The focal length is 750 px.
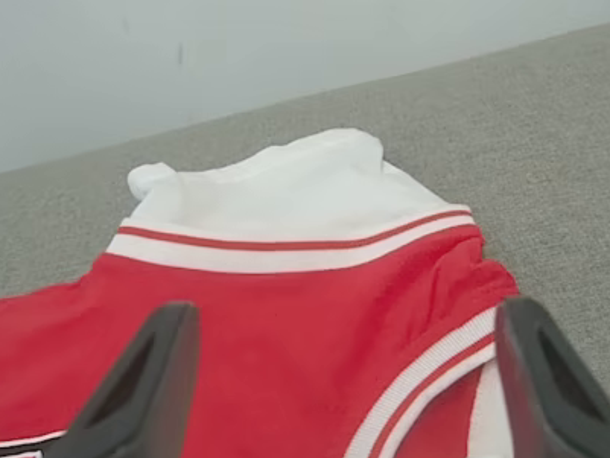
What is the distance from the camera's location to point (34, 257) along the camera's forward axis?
0.36 metres

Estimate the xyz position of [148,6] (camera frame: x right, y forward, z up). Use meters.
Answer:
(-0.120, 0.585, 0.170)

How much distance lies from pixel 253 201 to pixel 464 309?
0.364ft

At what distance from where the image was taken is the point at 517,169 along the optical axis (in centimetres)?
32.1

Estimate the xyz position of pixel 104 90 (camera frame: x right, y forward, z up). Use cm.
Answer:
(-16.2, 62.0, 11.2)

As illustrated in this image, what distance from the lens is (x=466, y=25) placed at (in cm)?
58.4

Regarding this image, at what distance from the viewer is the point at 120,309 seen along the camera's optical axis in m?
0.29

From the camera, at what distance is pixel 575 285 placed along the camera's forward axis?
0.831ft

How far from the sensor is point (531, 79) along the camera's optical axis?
399mm

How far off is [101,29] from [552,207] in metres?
0.42

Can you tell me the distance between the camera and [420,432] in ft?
0.70

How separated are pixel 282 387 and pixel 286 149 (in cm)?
13.1

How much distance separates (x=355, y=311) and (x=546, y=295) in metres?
0.07

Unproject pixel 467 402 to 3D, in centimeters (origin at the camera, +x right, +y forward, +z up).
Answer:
(4.9, 22.2, -5.3)

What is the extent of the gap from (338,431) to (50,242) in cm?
20.5

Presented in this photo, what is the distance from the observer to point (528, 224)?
0.937 feet

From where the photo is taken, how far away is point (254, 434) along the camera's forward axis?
233 millimetres
